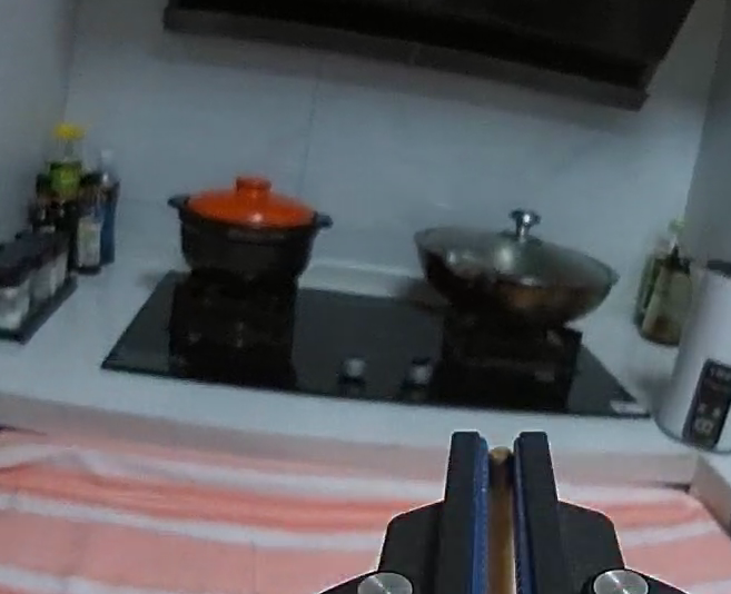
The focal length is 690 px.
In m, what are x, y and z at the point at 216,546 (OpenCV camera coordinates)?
(-0.153, 0.242, 0.636)

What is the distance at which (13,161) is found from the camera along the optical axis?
0.998m

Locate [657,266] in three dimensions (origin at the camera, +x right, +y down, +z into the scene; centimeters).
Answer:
(58.0, -6.0, 128.8)

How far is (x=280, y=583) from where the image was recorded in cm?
60.0

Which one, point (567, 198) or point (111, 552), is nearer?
point (111, 552)

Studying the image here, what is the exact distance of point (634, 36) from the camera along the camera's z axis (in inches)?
42.00

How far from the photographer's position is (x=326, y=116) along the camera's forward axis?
124.8 centimetres

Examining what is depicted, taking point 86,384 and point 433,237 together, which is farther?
point 433,237

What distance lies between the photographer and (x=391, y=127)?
1.261 metres

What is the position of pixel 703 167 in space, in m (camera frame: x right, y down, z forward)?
(0.686, -0.268, 1.269)

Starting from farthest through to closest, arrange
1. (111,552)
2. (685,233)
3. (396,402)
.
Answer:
(685,233)
(396,402)
(111,552)

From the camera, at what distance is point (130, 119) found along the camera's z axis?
122.4cm

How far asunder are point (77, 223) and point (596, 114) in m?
1.002

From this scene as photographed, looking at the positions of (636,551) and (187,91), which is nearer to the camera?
(636,551)

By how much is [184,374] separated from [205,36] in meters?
0.662

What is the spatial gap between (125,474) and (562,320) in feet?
2.130

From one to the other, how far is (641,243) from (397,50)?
2.123 ft

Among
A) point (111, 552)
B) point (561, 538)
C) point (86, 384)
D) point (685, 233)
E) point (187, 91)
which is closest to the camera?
point (561, 538)

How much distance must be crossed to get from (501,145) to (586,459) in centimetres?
68.8

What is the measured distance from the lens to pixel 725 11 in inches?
47.01

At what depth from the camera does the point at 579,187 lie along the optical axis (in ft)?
4.314

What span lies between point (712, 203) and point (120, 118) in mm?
1164

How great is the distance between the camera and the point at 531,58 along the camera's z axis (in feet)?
3.730
